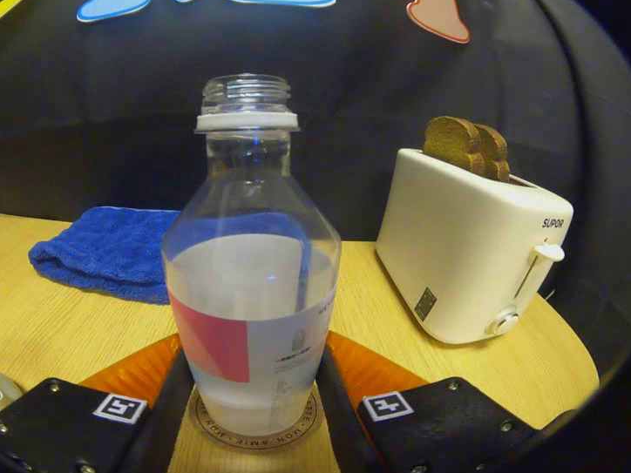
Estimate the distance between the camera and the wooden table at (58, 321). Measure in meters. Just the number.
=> 0.141
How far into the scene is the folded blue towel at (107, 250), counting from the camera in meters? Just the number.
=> 0.205
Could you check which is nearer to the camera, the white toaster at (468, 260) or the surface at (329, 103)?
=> white toaster at (468, 260)
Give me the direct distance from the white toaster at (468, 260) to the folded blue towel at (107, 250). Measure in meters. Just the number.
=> 0.308
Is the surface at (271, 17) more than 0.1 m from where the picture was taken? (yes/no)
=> Yes
